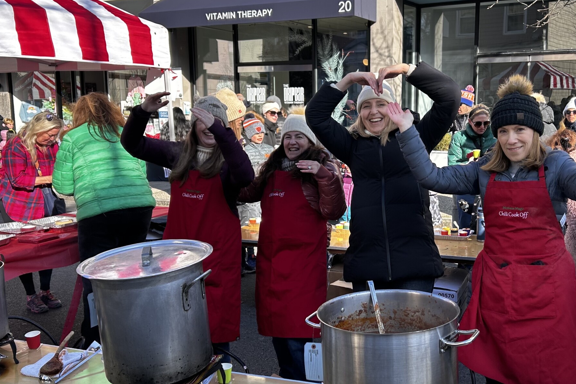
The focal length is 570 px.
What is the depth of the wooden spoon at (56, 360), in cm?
256.0
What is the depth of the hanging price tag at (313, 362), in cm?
285.9
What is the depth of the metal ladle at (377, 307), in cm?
195.8
